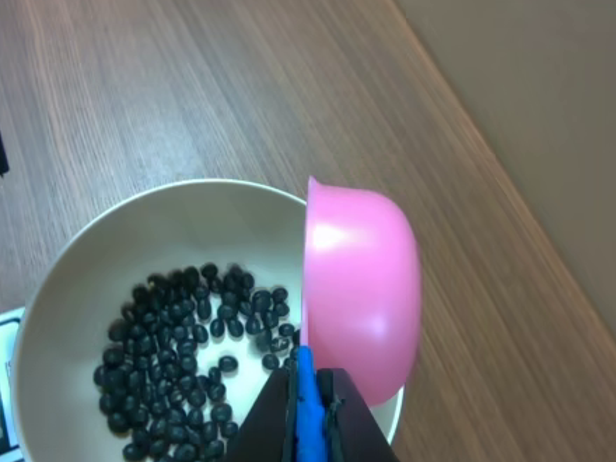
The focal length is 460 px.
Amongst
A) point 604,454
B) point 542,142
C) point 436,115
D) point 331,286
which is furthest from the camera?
point 436,115

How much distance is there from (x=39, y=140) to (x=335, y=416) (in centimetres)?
34.2

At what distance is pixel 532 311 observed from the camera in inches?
14.65

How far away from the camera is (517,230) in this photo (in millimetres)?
407

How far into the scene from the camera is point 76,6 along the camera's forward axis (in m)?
0.40

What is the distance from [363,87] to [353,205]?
0.33 meters

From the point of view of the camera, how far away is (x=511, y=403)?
0.33m

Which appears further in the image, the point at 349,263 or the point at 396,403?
the point at 396,403

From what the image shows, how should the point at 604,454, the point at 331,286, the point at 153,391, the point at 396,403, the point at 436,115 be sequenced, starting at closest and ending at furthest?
the point at 331,286 → the point at 396,403 → the point at 153,391 → the point at 604,454 → the point at 436,115

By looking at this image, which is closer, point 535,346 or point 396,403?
point 396,403

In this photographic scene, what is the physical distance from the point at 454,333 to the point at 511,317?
57 mm

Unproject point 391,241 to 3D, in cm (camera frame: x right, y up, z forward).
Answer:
(2.5, -0.3, 13.5)

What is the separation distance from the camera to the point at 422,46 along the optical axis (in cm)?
49.1

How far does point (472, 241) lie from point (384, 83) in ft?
0.59

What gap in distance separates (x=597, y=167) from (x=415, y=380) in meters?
0.23

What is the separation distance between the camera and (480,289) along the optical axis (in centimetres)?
37.0

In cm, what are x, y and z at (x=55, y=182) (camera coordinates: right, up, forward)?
(-17.8, 3.4, 32.0)

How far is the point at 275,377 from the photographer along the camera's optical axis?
0.285 feet

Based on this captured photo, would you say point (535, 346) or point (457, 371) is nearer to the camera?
point (457, 371)

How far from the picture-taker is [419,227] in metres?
0.38

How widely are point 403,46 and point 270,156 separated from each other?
0.717 ft

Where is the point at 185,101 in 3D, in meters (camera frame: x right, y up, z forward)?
(-0.102, 0.109, 0.379)

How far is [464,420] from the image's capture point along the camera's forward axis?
317 millimetres
